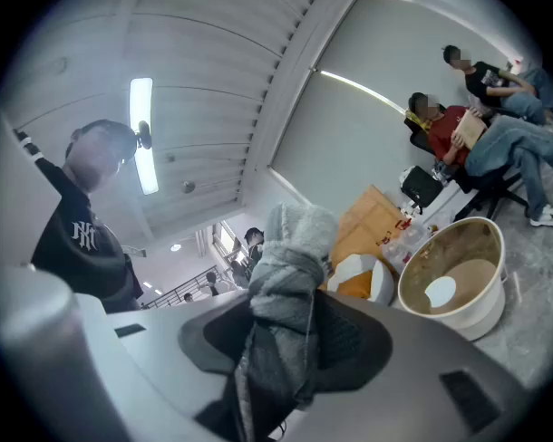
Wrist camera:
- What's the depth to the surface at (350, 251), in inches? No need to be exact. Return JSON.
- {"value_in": 68}
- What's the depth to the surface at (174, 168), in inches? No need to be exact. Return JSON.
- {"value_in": 62}
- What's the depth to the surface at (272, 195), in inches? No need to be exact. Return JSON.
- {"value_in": 100}
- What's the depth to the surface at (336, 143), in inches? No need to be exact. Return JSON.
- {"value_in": 66}
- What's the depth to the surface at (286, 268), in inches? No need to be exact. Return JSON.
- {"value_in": 3}
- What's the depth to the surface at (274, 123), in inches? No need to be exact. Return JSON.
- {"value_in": 77}
